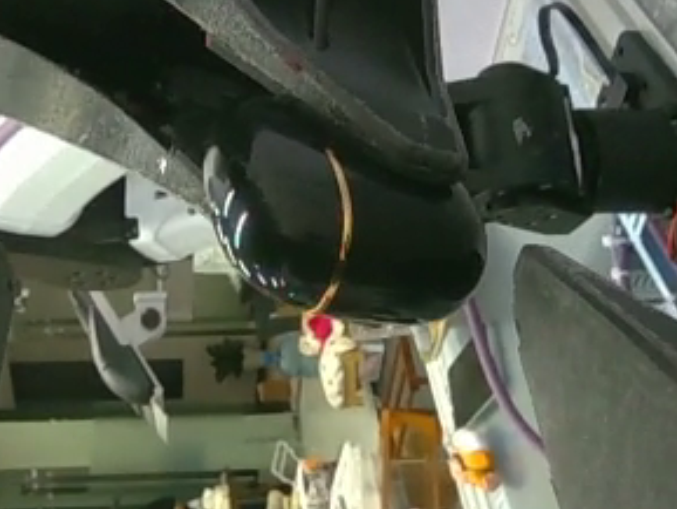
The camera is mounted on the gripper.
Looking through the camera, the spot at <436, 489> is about 293.0 centimetres away.
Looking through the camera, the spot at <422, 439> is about 305.9 centimetres away.
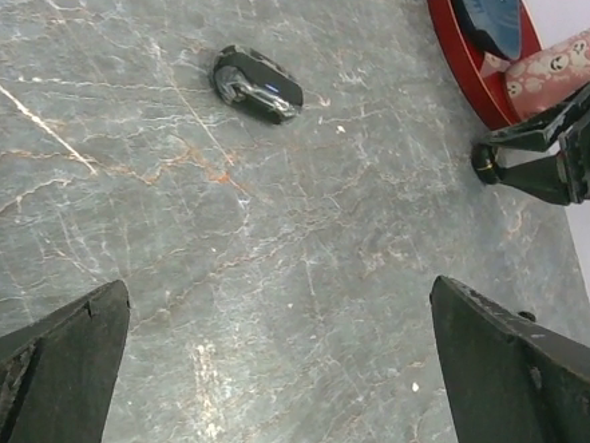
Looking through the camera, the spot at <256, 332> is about 29.8 centimetres away.
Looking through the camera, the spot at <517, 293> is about 56.3 centimetres away.
